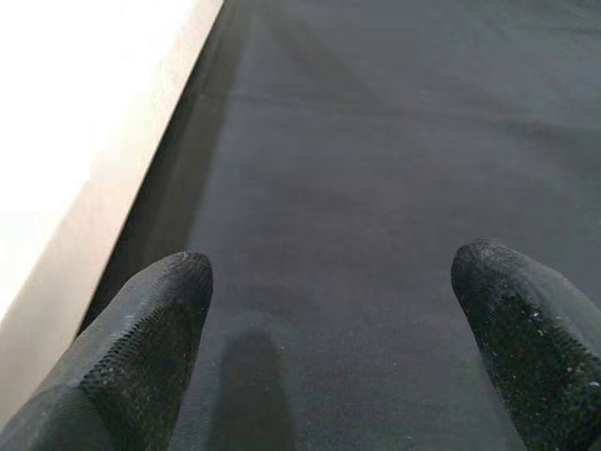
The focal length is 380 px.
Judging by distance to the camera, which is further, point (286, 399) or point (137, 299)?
point (286, 399)

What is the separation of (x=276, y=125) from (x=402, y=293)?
0.14 metres

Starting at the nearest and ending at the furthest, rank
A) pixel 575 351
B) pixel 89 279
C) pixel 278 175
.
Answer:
pixel 575 351, pixel 89 279, pixel 278 175

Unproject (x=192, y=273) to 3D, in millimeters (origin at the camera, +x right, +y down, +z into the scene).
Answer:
(-26, 12, 86)

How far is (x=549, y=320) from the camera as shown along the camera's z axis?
0.07m

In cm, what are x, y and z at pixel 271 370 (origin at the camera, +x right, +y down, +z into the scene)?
(-1.3, 5.5, 14.2)

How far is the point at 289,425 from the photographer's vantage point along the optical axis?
130 millimetres

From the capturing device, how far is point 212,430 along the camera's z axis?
0.414 ft

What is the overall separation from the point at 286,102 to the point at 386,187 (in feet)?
0.32

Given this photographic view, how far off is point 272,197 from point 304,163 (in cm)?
3.3

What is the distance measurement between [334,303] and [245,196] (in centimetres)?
7.7

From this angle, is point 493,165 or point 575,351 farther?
point 493,165

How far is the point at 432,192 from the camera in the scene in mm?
213

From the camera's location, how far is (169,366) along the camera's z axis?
0.07 m

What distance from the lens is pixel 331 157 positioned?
22.8 cm

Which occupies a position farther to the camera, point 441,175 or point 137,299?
point 441,175

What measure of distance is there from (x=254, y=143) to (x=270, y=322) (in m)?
0.12

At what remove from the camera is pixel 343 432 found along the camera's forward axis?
0.426 ft

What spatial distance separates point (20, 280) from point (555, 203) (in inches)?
9.56

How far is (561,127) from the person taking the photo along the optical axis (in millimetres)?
258

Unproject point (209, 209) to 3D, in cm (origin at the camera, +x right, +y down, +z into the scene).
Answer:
(-4.9, -0.6, 19.6)

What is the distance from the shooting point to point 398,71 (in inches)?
11.64

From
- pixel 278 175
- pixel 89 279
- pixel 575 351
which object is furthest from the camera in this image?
pixel 278 175
